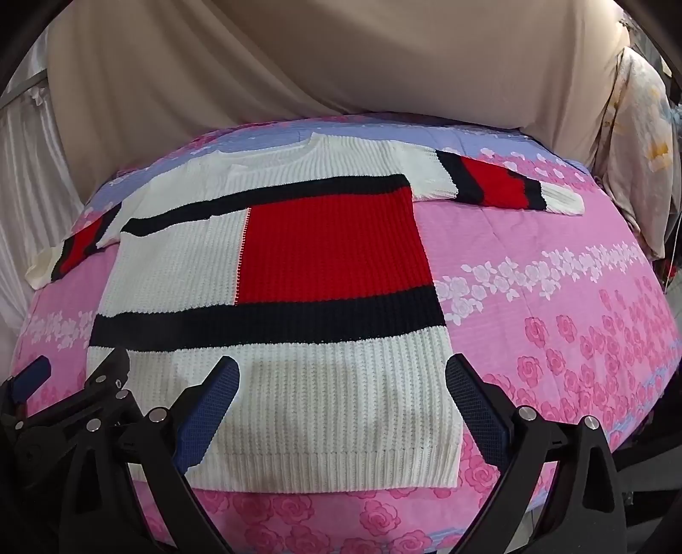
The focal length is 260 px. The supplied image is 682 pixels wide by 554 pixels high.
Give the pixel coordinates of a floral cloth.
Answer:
[640,128]

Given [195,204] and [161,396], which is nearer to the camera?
[161,396]

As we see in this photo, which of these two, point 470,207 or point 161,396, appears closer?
point 161,396

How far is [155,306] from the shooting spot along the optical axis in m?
0.247

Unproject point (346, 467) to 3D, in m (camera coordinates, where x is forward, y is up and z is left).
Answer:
(0.166, -0.140, -0.003)

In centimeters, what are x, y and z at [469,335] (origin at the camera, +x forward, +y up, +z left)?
(23.6, -5.0, -12.6)

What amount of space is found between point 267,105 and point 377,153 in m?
0.347

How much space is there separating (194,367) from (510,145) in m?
0.758

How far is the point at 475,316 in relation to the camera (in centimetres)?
24.8

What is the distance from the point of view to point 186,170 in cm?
40.9

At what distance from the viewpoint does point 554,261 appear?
0.948 ft

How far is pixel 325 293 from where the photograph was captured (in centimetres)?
25.8

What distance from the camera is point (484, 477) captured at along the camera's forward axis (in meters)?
0.152

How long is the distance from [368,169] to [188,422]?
405 millimetres

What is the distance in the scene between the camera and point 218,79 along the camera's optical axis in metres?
0.426

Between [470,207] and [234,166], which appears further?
[234,166]

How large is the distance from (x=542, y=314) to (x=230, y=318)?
34.5 cm

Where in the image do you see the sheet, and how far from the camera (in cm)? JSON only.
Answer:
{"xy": [554, 298], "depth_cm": 25.4}

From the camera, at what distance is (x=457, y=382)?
98 mm
